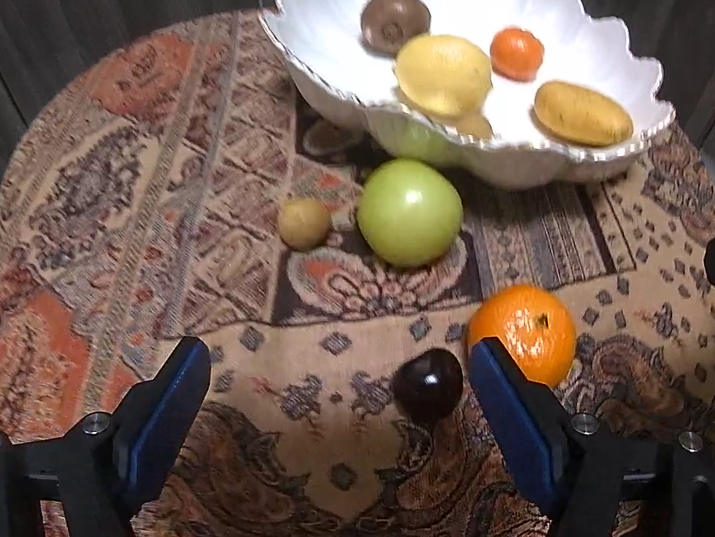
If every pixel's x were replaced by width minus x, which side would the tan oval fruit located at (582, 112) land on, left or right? left
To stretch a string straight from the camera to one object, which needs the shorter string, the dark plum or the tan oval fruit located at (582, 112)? the dark plum
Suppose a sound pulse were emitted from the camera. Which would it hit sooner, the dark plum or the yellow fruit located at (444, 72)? the dark plum
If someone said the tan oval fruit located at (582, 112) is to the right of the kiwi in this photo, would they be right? yes
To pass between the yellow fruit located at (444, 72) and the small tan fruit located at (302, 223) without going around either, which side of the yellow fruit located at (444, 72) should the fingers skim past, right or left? left
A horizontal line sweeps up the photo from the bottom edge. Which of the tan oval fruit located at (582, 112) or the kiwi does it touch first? the tan oval fruit
